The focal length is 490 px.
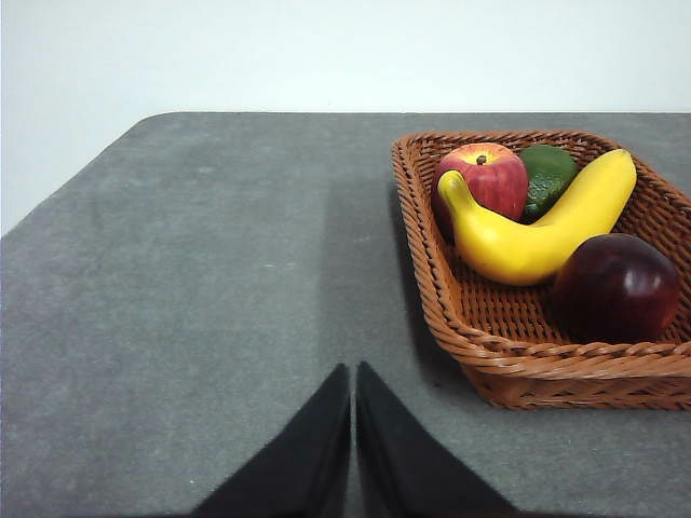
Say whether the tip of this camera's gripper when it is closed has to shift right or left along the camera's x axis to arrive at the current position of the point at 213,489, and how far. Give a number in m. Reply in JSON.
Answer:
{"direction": "left", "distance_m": 0.063}

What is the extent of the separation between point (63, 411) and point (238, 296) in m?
0.120

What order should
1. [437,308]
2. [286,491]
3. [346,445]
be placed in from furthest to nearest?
[437,308] → [346,445] → [286,491]

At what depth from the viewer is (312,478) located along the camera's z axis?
2.93 inches

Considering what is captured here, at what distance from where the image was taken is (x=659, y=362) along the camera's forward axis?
20.5 cm

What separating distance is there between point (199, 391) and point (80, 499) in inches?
2.79

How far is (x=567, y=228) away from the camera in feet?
1.041

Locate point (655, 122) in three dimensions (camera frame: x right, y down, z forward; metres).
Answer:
(0.405, -0.184, 0.661)

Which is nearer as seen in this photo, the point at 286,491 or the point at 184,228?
the point at 286,491

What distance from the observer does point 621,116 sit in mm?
683

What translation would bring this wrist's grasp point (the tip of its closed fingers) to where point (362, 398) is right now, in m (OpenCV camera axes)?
(0.001, 0.000, -0.019)

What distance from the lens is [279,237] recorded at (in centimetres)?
40.1

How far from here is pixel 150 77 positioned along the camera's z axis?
65.9 cm

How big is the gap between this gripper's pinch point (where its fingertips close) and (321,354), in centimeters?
17.0

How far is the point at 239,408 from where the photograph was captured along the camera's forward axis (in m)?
0.256

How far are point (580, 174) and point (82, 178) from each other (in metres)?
0.458

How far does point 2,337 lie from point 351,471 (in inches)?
9.01

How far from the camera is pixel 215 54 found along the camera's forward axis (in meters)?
0.645

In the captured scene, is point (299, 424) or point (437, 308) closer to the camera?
point (299, 424)

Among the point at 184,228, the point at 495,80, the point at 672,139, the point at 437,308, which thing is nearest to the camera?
the point at 437,308

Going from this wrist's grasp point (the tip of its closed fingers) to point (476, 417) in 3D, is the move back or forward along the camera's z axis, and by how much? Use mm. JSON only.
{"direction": "forward", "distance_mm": 130}

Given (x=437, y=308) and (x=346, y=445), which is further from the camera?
(x=437, y=308)

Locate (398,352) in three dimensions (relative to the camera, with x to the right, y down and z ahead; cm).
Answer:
(2.7, 5.5, 29.1)

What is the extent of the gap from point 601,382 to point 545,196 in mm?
177

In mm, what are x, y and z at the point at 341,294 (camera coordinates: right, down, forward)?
(-8, 24, 339)

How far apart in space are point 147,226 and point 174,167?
127 millimetres

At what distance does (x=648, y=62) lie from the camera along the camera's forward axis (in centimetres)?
66.4
